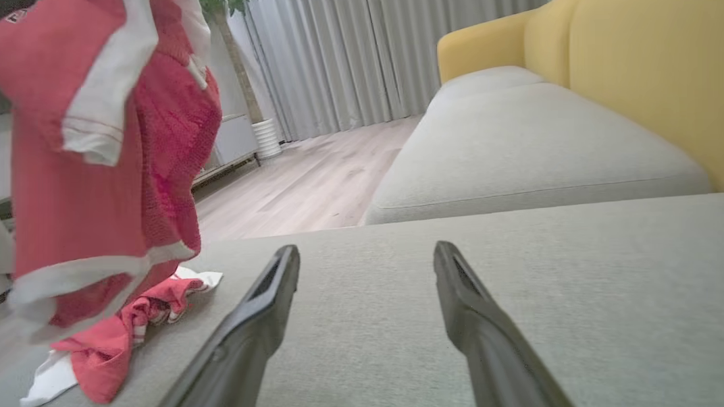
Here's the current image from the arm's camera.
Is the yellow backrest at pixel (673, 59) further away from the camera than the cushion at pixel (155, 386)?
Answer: yep
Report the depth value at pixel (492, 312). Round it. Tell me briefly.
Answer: Estimated at 7cm.
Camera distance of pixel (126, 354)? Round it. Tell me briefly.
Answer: It's roughly 29cm from the lens.
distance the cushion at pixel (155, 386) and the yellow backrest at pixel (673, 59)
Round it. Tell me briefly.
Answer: approx 92cm
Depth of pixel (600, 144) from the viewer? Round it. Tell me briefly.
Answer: The camera is 58cm from pixel (600, 144).
